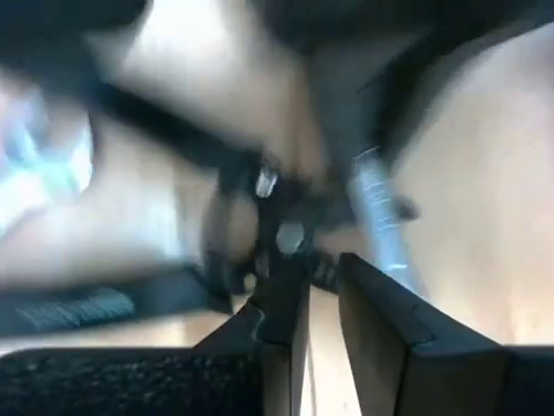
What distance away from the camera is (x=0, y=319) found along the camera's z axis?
0.126 metres

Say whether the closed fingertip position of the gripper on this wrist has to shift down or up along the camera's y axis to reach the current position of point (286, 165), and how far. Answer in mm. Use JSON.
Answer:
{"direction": "up", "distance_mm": 33}

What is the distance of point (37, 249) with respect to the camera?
12.9 cm

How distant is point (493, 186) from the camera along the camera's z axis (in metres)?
0.150

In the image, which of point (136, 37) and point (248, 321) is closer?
point (248, 321)

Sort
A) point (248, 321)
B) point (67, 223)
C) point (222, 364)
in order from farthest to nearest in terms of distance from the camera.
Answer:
point (67, 223) → point (248, 321) → point (222, 364)

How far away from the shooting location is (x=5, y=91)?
129mm

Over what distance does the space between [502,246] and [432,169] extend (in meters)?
0.045

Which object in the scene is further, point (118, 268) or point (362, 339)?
point (118, 268)

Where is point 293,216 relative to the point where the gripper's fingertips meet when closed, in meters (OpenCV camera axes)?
(-0.011, -0.014, 0.029)

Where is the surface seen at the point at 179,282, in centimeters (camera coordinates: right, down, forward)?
(-3.4, 2.6, 13.3)

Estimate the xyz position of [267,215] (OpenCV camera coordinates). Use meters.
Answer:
(-0.003, 0.003, 0.137)

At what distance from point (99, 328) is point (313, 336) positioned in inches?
2.93

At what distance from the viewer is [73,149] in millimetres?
131

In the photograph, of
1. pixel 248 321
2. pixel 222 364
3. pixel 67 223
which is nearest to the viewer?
pixel 222 364

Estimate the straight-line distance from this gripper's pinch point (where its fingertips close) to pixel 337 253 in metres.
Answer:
0.031

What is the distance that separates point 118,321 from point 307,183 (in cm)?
8.1

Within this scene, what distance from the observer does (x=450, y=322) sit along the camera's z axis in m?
0.064

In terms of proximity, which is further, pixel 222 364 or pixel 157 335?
pixel 157 335

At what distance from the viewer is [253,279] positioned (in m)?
0.136

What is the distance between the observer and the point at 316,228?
5.45 inches

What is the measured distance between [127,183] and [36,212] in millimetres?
30

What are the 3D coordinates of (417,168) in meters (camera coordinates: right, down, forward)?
(0.056, -0.016, 0.146)

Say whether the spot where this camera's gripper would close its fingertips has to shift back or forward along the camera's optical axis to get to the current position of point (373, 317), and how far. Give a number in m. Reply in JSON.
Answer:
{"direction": "back", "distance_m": 0.035}

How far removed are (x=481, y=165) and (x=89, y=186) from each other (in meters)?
0.150

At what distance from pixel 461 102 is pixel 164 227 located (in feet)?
0.415

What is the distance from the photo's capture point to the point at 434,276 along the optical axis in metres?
0.146
